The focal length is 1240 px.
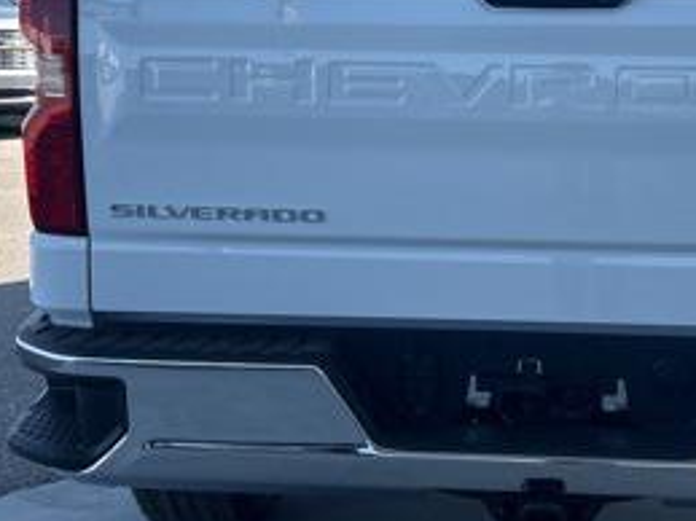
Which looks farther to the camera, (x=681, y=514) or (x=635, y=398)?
(x=681, y=514)

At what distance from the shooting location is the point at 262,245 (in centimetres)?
266

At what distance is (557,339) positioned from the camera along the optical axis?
2639 mm

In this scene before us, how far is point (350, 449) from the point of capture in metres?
2.65

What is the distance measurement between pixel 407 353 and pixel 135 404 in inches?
23.0

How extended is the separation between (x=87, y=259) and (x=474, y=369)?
2.84 feet

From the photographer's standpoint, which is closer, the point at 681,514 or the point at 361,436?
the point at 361,436

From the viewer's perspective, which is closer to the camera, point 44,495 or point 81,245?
point 81,245

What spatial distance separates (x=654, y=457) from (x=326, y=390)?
691mm

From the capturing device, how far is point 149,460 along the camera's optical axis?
275 centimetres

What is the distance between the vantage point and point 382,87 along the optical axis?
2.55 m

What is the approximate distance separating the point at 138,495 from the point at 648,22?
216 centimetres

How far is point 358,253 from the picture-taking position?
2619mm

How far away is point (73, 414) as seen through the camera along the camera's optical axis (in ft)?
9.42

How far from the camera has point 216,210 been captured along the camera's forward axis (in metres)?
2.66

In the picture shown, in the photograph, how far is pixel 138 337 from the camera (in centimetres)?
274

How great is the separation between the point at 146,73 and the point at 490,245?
799 millimetres

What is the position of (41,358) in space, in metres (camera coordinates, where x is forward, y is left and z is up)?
(2.75, 0.64, -0.20)

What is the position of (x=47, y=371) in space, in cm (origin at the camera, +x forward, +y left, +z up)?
(275, 63, -23)

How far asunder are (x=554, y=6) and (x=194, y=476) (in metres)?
1.27

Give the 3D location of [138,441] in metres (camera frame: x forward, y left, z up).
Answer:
(2.74, 0.44, -0.38)
